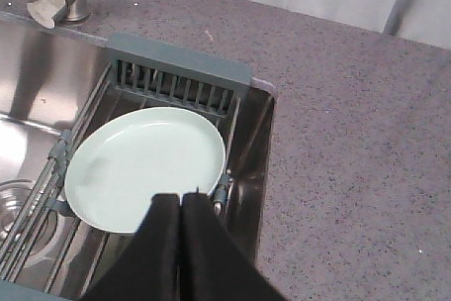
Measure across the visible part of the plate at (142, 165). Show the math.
Actual span ≈ 18.0 cm
Opposite edges: (70, 203), (215, 128)
Span in the image = √((215 - 70)² + (203 - 128)²) = 163 px
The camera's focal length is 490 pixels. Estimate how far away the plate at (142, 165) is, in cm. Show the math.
Depth = focal length · actual span / span in the image = 490 · 18.0 / 163 = 54.1 cm
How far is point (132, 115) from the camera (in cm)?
60.5
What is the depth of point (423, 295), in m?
0.445
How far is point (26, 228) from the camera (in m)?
0.477
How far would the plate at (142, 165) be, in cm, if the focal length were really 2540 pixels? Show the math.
Depth = focal length · actual span / span in the image = 2540 · 18.0 / 163 = 280.5 cm
